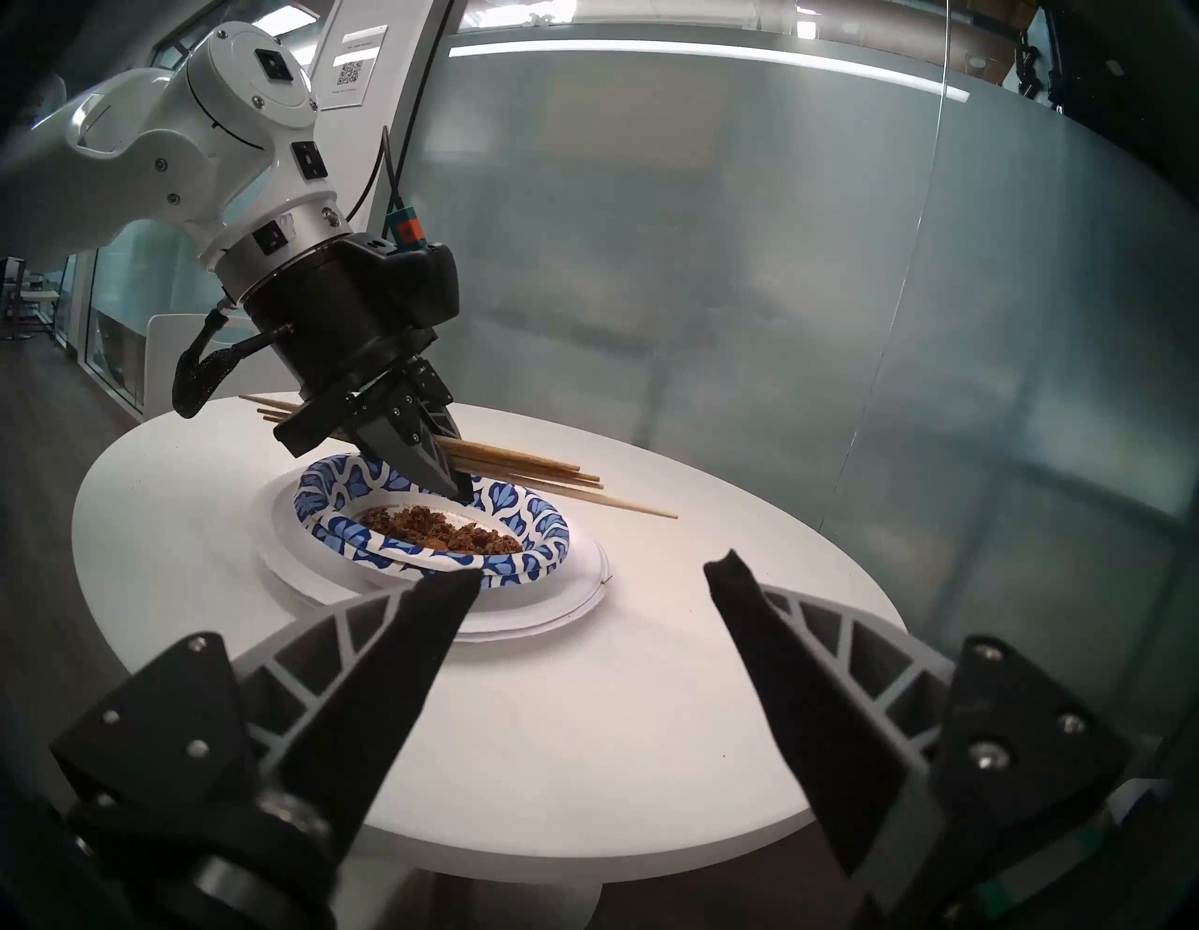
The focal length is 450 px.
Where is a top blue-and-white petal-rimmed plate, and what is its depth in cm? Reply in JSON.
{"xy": [339, 485], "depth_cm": 30.5}
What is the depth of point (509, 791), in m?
0.177
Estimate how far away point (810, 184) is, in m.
0.863
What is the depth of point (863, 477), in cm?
89.4
